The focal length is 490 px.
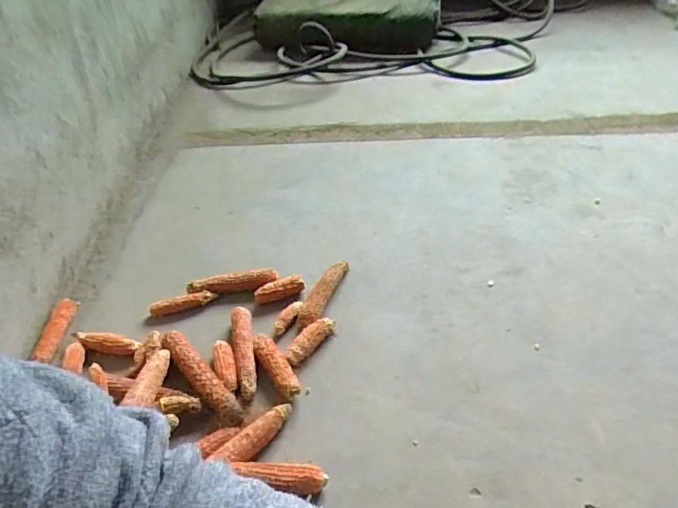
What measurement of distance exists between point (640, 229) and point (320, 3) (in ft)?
3.689

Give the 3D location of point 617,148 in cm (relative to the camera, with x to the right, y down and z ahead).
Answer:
(73.7, -27.9, 130.1)

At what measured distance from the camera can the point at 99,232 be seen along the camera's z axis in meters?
1.134

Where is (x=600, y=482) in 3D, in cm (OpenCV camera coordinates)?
(36.4, 31.9, 68.4)

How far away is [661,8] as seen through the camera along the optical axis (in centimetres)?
206.2

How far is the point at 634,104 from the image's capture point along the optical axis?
1.486 m

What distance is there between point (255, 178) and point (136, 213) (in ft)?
1.006

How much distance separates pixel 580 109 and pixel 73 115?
4.521 feet

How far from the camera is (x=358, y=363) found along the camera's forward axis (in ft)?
2.805

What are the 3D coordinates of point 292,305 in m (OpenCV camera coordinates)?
(-0.089, 0.098, 0.930)

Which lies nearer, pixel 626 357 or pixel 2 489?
pixel 2 489

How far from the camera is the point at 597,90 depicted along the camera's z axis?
1.539 metres

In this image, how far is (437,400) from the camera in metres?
0.798

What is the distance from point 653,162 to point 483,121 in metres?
0.467

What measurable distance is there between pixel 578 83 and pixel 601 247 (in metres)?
0.783

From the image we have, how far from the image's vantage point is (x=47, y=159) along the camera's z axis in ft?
3.150

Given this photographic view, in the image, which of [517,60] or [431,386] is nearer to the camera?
[431,386]

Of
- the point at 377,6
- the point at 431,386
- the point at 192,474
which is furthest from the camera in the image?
the point at 377,6

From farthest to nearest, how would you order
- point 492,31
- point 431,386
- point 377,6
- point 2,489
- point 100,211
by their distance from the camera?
point 492,31 → point 377,6 → point 100,211 → point 431,386 → point 2,489

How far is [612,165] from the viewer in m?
1.243

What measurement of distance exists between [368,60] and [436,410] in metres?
1.260

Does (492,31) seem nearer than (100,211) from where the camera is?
No

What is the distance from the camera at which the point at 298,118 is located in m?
1.606
